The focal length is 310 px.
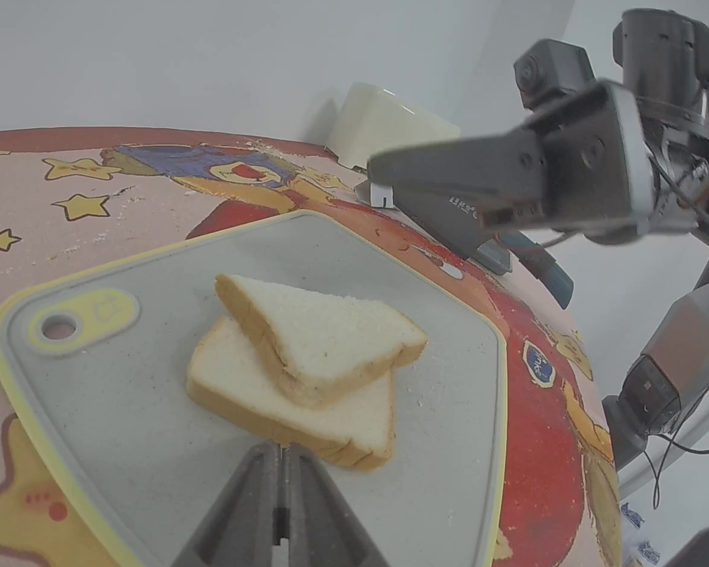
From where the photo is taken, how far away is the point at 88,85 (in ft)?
0.760

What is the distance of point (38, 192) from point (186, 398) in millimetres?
185

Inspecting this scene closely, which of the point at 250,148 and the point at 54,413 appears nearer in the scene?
the point at 54,413

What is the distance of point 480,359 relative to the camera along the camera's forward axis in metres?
0.205

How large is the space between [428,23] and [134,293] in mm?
1042

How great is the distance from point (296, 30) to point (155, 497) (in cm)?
61.8

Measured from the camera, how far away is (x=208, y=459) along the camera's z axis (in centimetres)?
7.9

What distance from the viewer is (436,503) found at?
0.344 ft

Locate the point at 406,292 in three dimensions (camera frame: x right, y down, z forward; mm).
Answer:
(38, 7, 234)

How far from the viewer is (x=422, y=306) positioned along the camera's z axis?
22.8cm

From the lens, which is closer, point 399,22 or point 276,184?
point 276,184

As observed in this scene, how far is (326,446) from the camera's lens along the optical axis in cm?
8.9

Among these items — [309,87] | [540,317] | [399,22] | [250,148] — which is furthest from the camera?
[399,22]

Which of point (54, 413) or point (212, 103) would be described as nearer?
point (54, 413)

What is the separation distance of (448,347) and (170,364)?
16.2cm

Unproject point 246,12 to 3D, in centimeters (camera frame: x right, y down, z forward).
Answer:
(-12.9, -39.5, 34.6)

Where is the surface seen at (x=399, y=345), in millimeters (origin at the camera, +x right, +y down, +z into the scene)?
(18, 24, 125)

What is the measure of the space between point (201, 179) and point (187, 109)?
21.4 cm

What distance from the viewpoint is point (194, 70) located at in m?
0.340

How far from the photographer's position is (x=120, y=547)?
0.155 feet

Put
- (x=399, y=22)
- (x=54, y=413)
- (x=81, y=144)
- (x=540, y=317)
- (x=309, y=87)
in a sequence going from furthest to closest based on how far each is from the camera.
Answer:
(x=399, y=22)
(x=309, y=87)
(x=540, y=317)
(x=81, y=144)
(x=54, y=413)

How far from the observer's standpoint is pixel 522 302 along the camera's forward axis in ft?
1.217

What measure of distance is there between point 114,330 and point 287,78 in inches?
21.76
